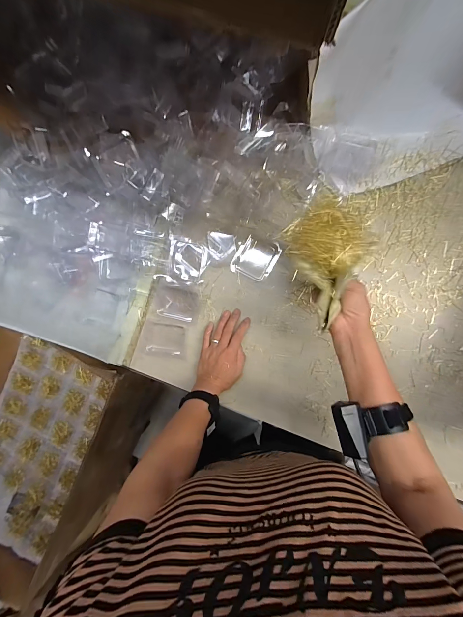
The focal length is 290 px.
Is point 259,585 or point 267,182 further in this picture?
point 267,182

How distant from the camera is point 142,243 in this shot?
0.58m

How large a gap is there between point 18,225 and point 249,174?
1.575ft

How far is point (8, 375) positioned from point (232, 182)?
0.73 m

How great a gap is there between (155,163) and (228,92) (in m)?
0.17

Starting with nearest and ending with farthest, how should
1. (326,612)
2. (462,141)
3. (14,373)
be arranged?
(326,612) → (462,141) → (14,373)

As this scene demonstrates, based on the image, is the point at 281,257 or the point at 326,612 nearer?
the point at 326,612

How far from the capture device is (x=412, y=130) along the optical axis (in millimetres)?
526

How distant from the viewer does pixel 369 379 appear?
0.40 metres

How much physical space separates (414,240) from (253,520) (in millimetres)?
542

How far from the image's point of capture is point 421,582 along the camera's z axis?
200mm

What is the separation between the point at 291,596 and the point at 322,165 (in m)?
0.58

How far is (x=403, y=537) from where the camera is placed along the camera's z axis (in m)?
0.24

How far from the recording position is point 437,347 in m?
0.55

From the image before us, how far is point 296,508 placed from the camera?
25.5 cm

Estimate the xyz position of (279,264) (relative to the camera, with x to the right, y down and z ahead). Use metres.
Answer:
(0.094, -0.086, 0.561)

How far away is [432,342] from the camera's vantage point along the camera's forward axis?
548 millimetres

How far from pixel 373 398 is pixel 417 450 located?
7.5 centimetres

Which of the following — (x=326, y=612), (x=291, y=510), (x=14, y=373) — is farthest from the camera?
(x=14, y=373)

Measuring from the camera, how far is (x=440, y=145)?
1.737ft

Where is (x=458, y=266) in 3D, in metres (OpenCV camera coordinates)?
(0.427, -0.080, 0.540)

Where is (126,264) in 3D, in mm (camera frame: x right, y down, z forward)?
(-216, -90, 590)

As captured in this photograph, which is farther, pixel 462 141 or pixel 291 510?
pixel 462 141
